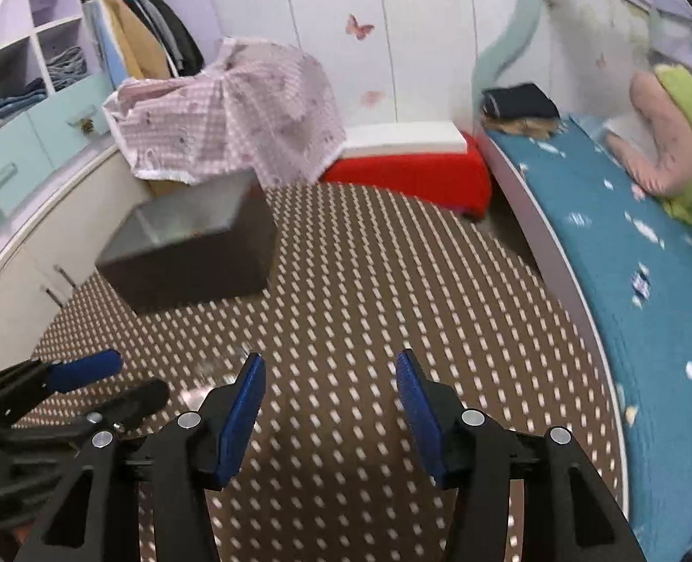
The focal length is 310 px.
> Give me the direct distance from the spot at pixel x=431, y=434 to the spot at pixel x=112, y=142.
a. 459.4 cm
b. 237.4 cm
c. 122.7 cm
c
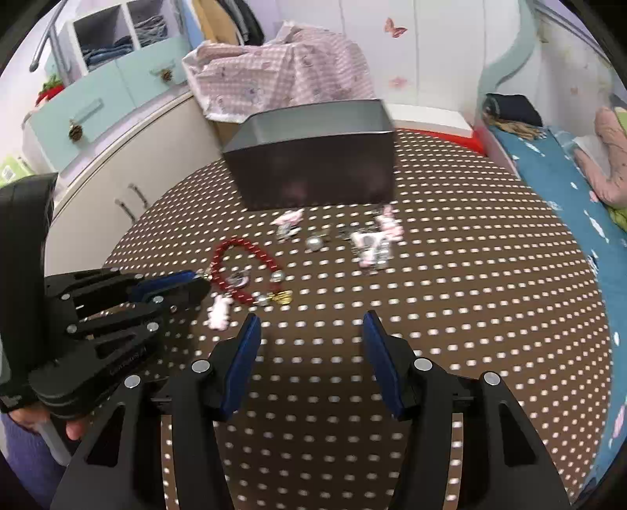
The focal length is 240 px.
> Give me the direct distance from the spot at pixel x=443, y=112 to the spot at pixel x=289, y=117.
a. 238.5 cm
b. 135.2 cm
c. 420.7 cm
b
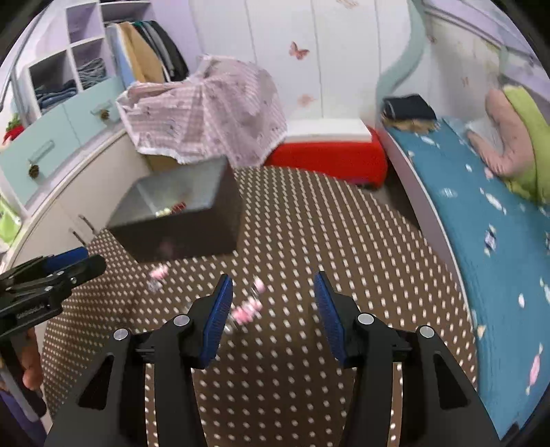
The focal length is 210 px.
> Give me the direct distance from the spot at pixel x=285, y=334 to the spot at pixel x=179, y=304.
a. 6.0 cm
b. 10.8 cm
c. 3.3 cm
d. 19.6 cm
b
